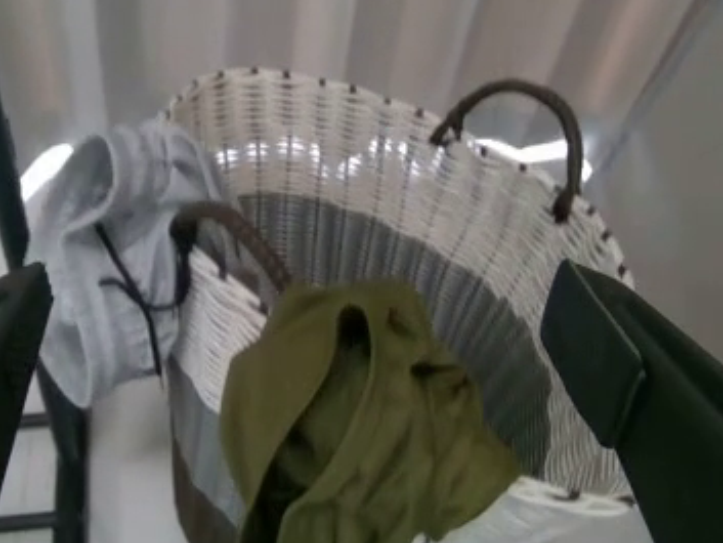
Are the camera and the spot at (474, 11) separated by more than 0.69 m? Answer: yes
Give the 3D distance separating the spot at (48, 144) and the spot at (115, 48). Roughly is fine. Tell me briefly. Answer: 0.25 m
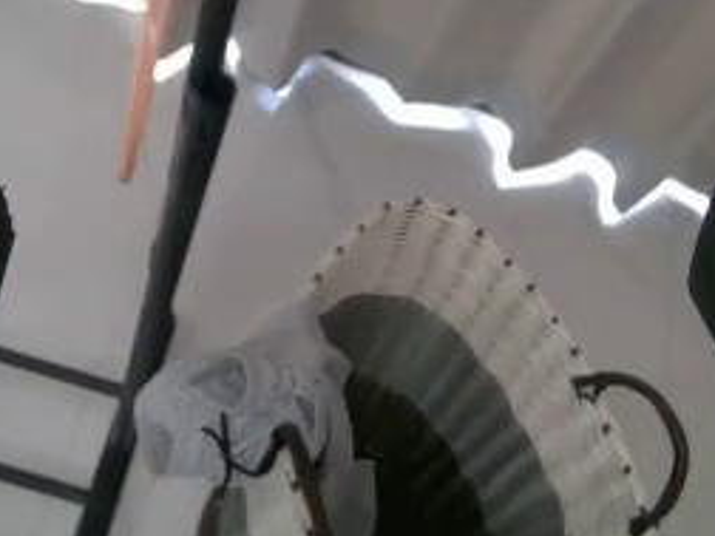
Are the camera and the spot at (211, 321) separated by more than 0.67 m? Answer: yes
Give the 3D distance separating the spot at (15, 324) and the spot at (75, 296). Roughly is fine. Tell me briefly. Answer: 0.09 m
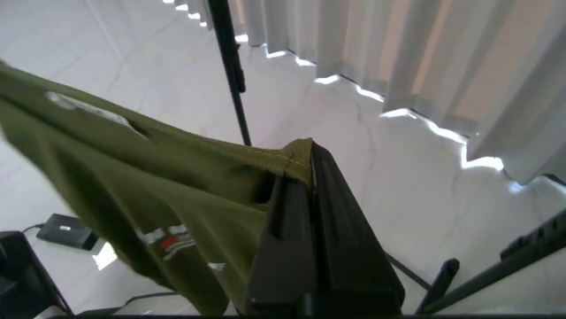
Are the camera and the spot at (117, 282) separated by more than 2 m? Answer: no
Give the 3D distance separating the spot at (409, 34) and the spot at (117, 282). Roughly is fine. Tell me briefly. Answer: 1.34 m
